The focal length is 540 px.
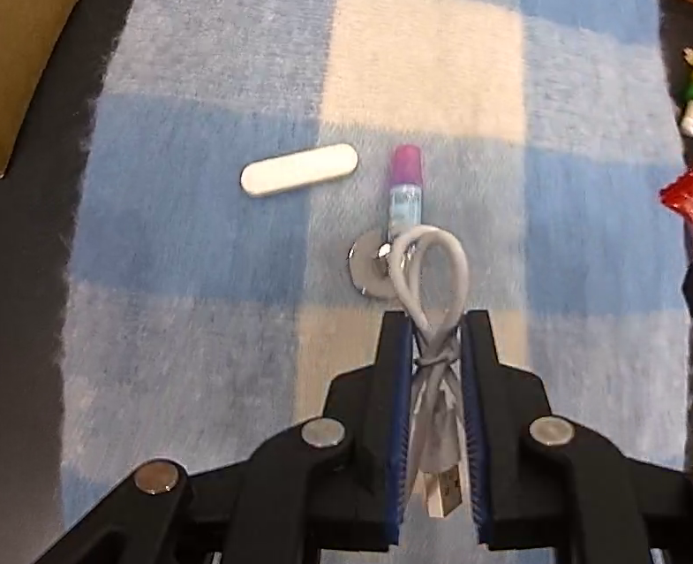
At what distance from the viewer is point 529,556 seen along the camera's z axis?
0.938 feet

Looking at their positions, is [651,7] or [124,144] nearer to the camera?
[124,144]

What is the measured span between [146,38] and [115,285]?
140 millimetres

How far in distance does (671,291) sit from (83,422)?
0.367 metres

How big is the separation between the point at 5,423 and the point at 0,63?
0.609 ft

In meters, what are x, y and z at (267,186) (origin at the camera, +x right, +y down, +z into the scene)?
(-0.042, -0.048, 0.276)

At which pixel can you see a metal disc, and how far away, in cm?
(369,263), 28.7 cm

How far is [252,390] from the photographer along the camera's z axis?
0.272m

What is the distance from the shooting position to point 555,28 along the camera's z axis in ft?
1.064

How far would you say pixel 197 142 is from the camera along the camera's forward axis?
278mm

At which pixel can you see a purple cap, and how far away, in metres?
(406, 163), 0.287 metres

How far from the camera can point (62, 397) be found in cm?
25.6

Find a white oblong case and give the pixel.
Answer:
(297,171)

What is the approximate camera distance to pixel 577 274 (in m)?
0.308

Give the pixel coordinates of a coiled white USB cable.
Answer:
(436, 287)

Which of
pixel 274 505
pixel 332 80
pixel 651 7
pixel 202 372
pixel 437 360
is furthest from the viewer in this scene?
pixel 651 7

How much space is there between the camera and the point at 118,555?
0.218 ft

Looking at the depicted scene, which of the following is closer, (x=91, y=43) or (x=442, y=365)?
(x=442, y=365)

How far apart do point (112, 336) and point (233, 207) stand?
3.71 inches

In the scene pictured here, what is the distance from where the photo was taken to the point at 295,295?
0.280m

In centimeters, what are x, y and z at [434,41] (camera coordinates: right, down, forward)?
(5.2, -14.8, 30.8)
